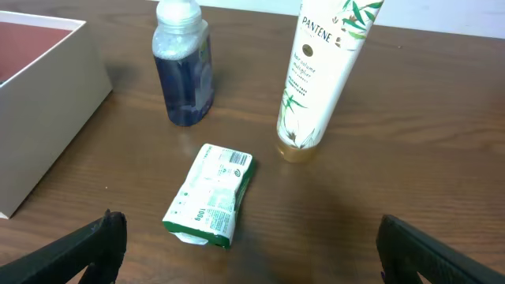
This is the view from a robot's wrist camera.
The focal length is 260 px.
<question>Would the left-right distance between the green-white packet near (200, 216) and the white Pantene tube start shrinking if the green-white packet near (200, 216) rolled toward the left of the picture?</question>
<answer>no</answer>
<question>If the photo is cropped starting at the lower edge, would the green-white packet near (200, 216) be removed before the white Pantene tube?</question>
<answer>yes</answer>
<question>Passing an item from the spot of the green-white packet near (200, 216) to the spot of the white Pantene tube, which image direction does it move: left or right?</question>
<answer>right</answer>
